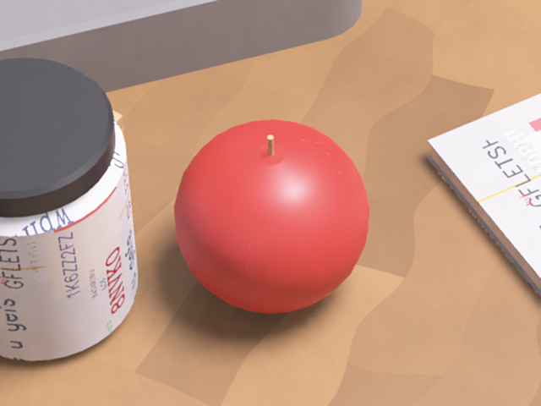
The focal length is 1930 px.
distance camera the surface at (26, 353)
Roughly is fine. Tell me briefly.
31 inches, roughly.
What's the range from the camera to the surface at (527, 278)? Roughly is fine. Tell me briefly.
Somewhere near 33 inches.
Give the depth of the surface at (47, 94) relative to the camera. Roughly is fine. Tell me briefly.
30 inches or so.
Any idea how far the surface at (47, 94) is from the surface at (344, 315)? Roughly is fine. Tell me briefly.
roughly 6 inches
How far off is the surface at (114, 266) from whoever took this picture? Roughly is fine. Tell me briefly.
Depth: 31 inches.
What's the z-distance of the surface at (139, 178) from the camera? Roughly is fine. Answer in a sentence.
I'd say 35 inches.
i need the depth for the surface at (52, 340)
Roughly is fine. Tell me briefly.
Roughly 31 inches from the viewpoint.
